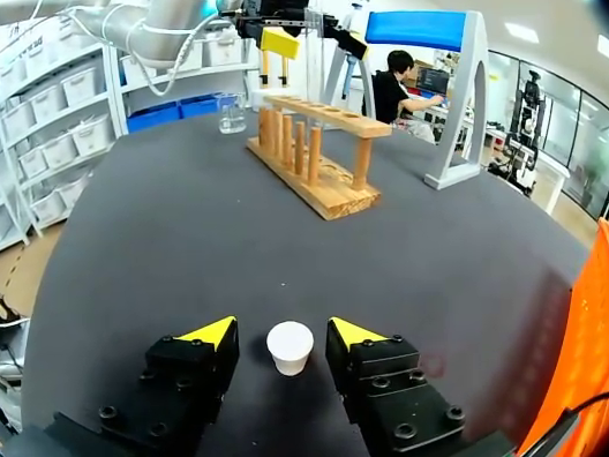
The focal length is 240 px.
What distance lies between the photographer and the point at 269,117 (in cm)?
30.2

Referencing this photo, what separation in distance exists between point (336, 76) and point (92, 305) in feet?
1.76

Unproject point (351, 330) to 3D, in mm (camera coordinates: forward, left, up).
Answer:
(93, -20, -42)

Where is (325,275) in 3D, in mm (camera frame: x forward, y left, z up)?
(172, -15, -33)

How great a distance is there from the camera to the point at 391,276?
171 mm

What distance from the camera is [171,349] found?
0.222 feet

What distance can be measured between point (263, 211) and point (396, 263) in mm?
131

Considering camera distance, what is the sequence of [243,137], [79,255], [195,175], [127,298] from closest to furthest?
[127,298] < [79,255] < [195,175] < [243,137]

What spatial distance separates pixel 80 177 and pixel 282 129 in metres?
2.12

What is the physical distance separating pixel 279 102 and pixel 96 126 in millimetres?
1713

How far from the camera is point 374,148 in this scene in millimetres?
402

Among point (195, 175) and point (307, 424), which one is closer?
point (307, 424)

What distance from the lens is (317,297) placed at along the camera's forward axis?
15.6cm

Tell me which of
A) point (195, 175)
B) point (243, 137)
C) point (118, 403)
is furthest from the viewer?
point (243, 137)

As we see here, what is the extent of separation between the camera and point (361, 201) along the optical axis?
0.765 feet

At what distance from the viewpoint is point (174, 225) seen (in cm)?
21.2

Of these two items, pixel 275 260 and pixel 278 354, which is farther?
pixel 275 260

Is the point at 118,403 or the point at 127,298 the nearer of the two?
the point at 118,403

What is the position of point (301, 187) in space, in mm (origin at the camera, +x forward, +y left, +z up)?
(250, 3, 42)

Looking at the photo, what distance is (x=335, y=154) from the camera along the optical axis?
1.214ft

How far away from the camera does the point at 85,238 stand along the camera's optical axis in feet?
0.62

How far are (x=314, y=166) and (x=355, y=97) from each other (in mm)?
2607

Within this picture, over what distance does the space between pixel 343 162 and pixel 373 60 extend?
3.22 metres
